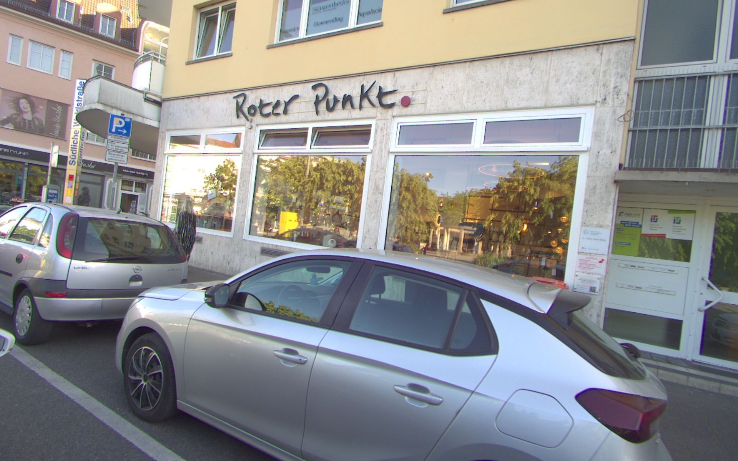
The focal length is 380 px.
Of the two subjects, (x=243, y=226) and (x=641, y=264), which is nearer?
(x=641, y=264)

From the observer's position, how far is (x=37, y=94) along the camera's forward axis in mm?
22193

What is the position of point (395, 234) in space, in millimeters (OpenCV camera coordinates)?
(491, -127, 7428)

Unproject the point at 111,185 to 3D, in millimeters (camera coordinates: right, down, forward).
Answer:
(-16856, -3475, 24660)

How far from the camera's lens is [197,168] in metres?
11.7

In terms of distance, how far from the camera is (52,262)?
3.73 meters

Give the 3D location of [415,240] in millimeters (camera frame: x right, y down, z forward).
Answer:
(2382, -31, 20278)

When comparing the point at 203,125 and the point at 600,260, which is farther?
the point at 203,125

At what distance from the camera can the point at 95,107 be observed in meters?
9.60

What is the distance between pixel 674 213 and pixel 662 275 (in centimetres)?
89

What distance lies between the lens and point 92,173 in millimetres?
24043

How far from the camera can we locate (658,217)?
565cm

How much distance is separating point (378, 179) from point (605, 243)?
379 cm

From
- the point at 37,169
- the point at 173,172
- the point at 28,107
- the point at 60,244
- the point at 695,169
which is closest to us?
the point at 60,244

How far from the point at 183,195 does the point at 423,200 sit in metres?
15.1

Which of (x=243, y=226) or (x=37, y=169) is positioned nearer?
(x=243, y=226)

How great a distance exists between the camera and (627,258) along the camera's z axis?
5.80m

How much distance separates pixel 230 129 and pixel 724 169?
9421 millimetres

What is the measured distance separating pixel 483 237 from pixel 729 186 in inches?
913

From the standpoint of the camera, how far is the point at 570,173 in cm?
1180

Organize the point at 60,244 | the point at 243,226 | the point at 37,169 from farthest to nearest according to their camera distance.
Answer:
the point at 37,169
the point at 243,226
the point at 60,244

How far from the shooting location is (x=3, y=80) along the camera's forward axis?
21.3 m

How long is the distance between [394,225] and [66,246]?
504cm
